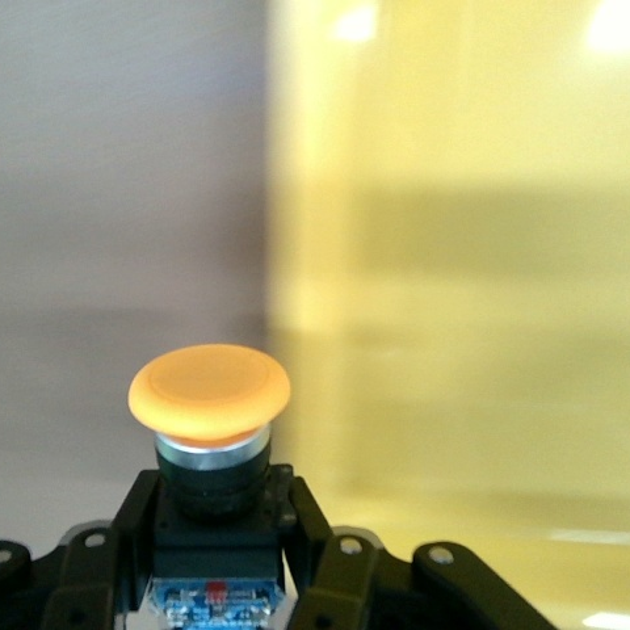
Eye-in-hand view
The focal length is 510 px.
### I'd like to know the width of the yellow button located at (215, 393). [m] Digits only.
0.038

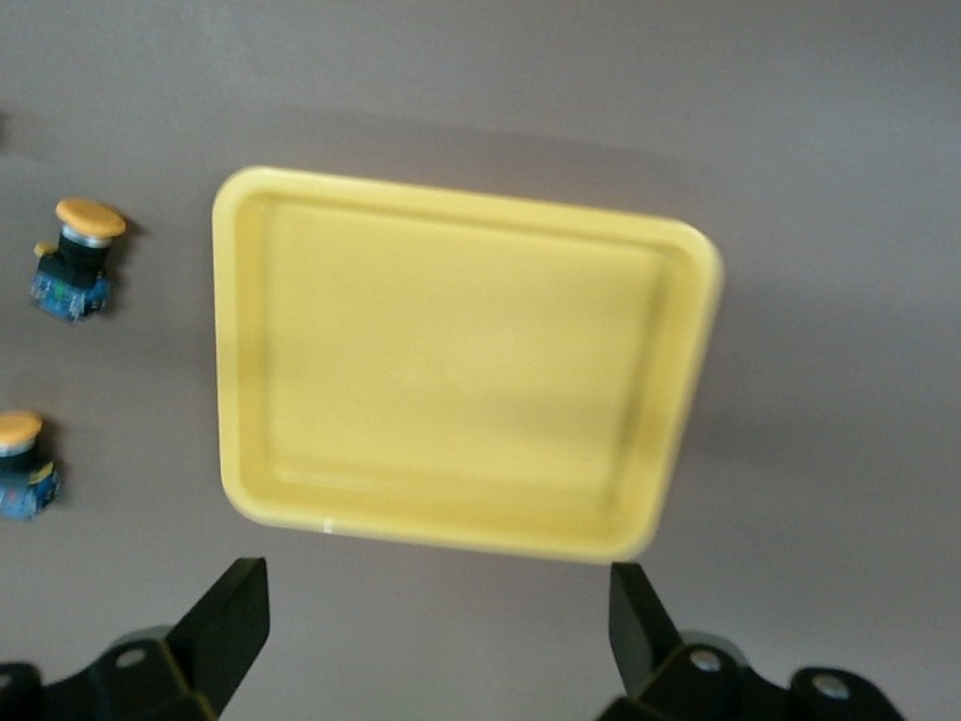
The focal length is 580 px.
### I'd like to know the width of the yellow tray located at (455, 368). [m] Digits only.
0.332

